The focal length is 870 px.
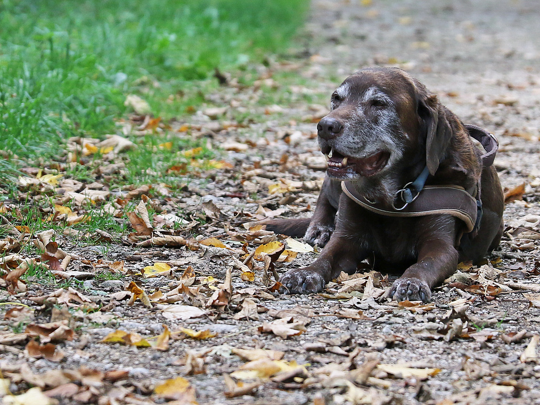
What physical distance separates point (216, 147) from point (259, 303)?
9.10 feet

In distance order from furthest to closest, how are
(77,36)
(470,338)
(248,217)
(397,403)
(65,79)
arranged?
1. (77,36)
2. (65,79)
3. (248,217)
4. (470,338)
5. (397,403)

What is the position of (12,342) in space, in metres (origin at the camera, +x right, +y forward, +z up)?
(-0.98, 3.27, -0.53)

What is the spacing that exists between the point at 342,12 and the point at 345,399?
35.3 feet

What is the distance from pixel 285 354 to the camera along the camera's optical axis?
3.36 m

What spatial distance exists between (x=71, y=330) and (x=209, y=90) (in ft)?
16.1

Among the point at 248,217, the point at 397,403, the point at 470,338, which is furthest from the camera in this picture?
the point at 248,217

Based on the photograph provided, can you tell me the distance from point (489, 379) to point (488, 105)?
5336 millimetres

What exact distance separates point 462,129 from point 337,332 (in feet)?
4.53

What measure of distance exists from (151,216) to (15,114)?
4.63 feet

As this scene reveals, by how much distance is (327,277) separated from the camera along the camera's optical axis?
165 inches

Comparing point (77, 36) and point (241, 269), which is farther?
point (77, 36)

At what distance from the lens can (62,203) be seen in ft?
16.2

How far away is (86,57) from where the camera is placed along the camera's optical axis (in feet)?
23.5

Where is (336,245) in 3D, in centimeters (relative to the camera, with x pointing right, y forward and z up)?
(32, 435, -21)

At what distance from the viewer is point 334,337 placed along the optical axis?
140 inches

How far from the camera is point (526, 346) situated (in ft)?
11.7

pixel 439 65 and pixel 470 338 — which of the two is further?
pixel 439 65

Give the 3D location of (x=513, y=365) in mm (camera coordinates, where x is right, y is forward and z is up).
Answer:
(910, 3370, -610)

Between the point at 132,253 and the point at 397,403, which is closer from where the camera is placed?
the point at 397,403

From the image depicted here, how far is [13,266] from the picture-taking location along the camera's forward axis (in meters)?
4.02

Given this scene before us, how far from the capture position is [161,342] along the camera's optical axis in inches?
133

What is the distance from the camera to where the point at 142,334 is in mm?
3474
